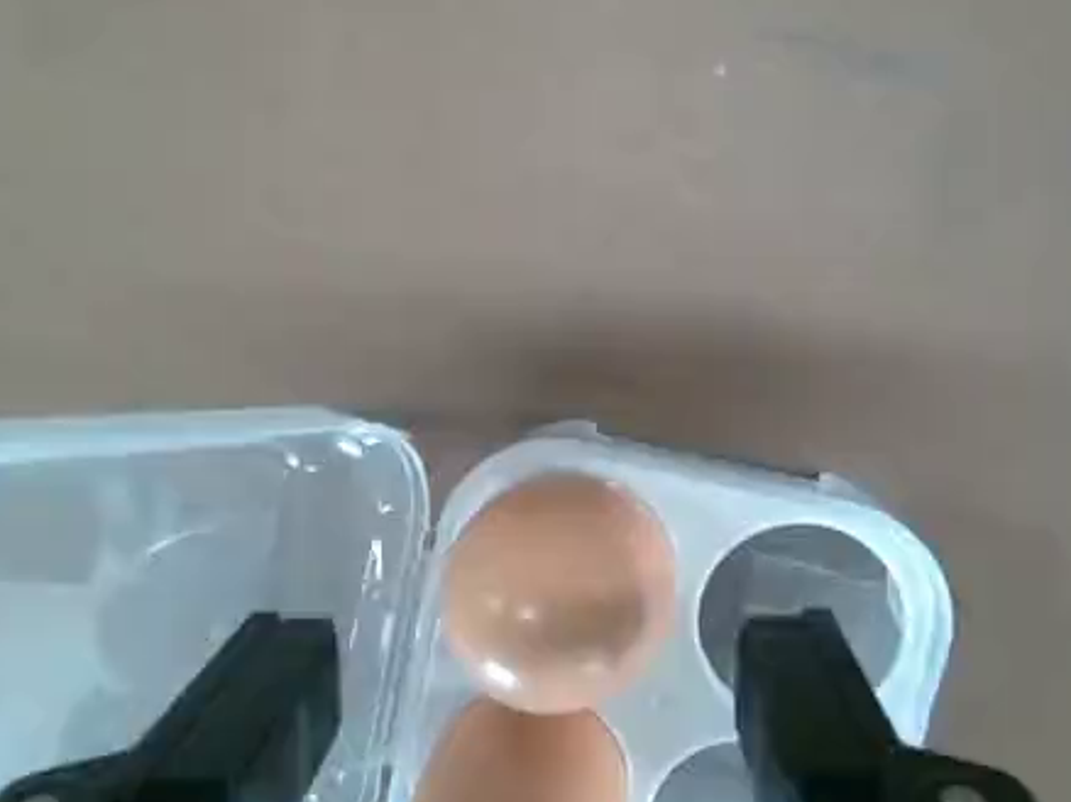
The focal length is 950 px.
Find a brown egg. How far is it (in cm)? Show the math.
Pixel: (561, 568)
Edge pixels: (558, 475), (558, 710)
Span in pixels = 710 - 475 = 235 px
True span ≈ 4.2 cm
Depth = focal length × true span / span in pixels = 950 × 4.2 / 235 = 17.0 cm
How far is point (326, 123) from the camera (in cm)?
21.8
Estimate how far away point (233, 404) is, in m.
0.23
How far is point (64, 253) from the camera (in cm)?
22.5
